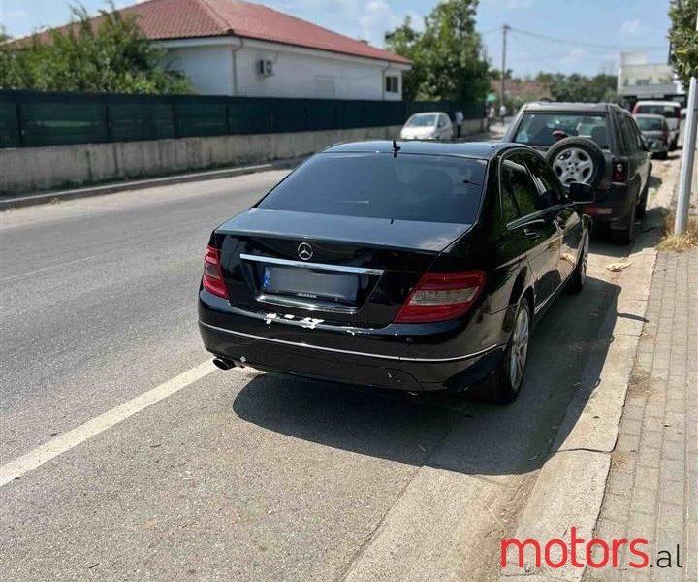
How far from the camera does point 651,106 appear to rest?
27078 mm

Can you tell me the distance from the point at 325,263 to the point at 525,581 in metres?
1.78

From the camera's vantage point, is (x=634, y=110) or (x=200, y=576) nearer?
(x=200, y=576)

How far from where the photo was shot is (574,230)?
6.04 meters

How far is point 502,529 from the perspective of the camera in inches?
121

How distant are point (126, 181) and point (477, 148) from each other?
48.8ft

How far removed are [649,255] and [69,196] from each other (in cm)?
1230

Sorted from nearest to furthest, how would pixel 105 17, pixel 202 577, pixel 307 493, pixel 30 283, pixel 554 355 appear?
1. pixel 202 577
2. pixel 307 493
3. pixel 554 355
4. pixel 30 283
5. pixel 105 17

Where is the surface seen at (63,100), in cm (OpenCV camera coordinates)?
(-686, -458, 1664)

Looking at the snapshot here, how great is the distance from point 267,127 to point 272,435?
21838 mm

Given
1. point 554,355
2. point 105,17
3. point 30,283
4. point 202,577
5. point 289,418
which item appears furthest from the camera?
point 105,17

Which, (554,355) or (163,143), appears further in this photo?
(163,143)

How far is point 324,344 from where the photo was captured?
12.0 ft

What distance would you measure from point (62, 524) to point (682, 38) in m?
7.80

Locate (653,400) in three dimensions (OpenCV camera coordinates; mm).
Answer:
(1862, 666, 4230)

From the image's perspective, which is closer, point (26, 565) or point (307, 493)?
point (26, 565)

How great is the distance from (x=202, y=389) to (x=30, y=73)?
20814mm

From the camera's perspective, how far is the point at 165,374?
4.79 metres

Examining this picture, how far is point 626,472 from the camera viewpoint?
338cm

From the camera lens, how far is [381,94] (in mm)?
39312

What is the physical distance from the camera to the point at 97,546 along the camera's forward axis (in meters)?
2.94

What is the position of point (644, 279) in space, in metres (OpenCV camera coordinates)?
(3.08, -0.12, 7.22)

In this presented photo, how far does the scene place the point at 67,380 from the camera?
4.71m
